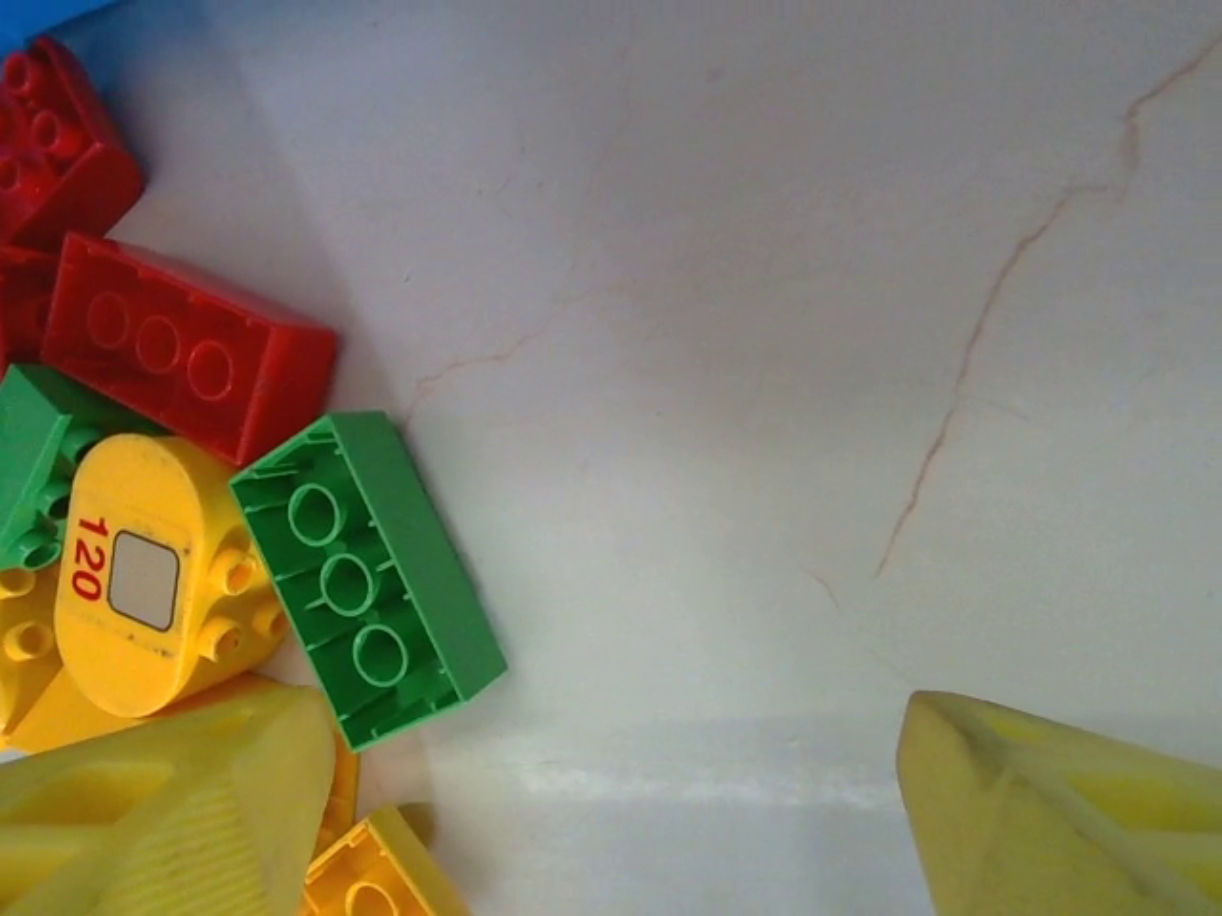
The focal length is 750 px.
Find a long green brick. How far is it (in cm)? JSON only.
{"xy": [371, 581], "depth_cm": 15.0}
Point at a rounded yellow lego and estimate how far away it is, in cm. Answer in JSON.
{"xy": [167, 605], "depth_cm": 15.6}
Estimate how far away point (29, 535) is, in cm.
17.6
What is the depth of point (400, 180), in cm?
16.6
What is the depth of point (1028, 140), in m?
0.126
